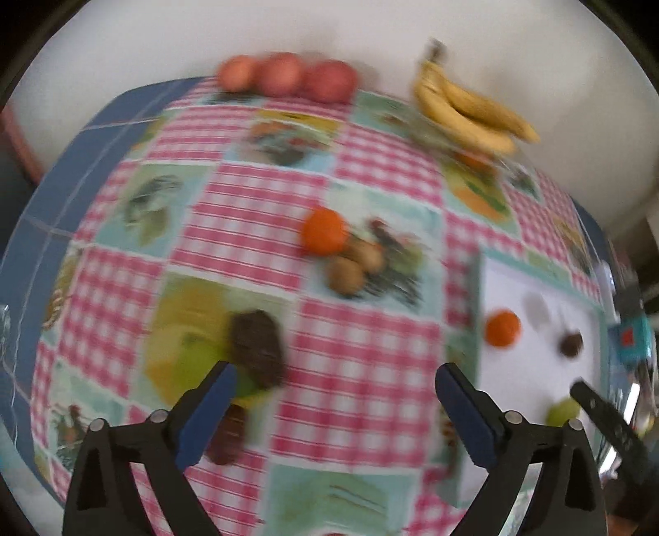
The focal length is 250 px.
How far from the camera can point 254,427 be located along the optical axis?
0.506 feet

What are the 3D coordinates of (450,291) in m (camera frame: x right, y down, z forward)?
(0.107, 0.001, 0.215)

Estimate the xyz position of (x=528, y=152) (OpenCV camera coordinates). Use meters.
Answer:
(0.384, -0.271, 0.332)

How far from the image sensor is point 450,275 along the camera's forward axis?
0.221m

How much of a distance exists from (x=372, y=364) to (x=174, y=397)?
0.504 feet

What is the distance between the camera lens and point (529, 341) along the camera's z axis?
20.7 cm

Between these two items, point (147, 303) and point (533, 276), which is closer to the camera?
point (147, 303)

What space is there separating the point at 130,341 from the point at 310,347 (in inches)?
6.05

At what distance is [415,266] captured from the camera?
21.8 centimetres

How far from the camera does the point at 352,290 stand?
0.611 feet

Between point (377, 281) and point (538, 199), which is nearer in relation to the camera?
point (377, 281)

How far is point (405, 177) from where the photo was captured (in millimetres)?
250

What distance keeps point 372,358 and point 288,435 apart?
85 mm

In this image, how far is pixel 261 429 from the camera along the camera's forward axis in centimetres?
15.5

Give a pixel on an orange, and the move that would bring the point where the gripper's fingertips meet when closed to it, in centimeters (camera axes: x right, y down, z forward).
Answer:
(323, 230), offset (-0.7, -7.9, 5.3)

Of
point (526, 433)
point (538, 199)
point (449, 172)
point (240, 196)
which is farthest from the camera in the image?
point (538, 199)

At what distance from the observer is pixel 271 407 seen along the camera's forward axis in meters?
0.162

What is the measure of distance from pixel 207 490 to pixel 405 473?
0.153 m
